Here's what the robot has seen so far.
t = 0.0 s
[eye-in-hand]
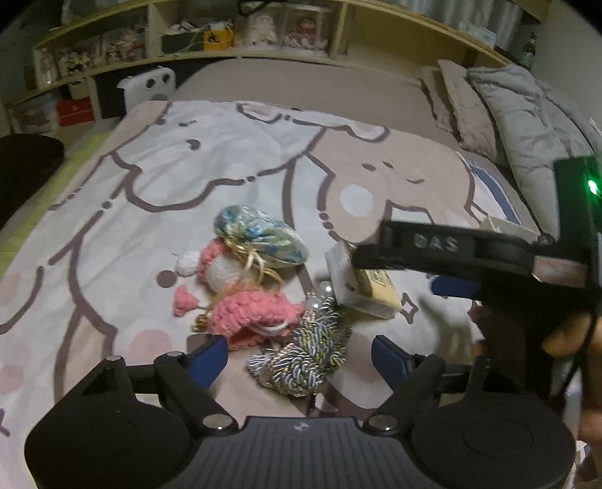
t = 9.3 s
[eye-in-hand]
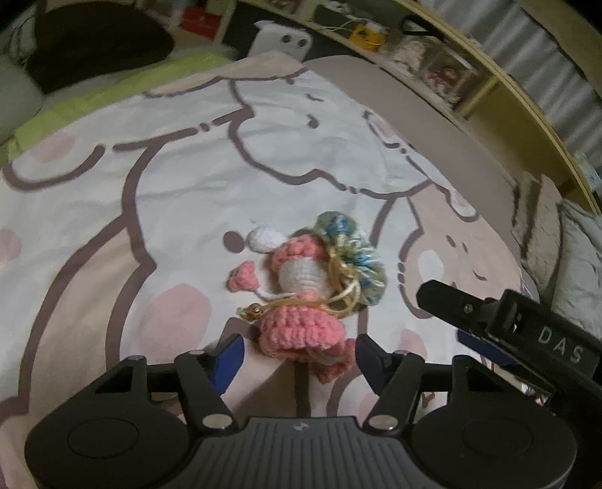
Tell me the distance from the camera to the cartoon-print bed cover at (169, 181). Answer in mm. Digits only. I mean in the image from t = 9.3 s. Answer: 211
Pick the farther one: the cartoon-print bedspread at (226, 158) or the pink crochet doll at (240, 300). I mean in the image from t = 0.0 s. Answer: cartoon-print bedspread
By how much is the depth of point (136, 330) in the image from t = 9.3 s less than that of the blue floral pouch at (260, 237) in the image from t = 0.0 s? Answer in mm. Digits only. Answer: 50
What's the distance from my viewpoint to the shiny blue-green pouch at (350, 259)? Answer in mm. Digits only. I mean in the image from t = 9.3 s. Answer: 184
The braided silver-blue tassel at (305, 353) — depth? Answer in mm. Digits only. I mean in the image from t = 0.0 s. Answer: 189
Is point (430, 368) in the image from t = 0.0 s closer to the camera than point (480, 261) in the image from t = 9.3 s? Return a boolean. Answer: true
